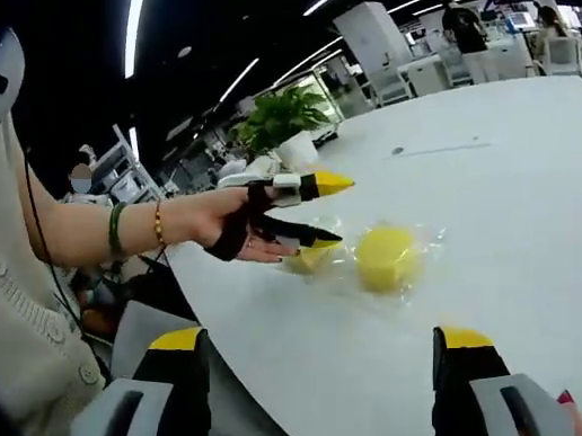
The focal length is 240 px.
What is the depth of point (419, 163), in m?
0.470
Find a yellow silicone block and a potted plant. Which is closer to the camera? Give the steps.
Yellow silicone block: at (387, 252), depth ~ 27.3 cm
Potted plant: at (281, 123), depth ~ 78.9 cm
Depths: 27.3 < 78.9
Answer: yellow silicone block
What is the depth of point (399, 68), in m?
2.590
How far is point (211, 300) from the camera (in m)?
0.499
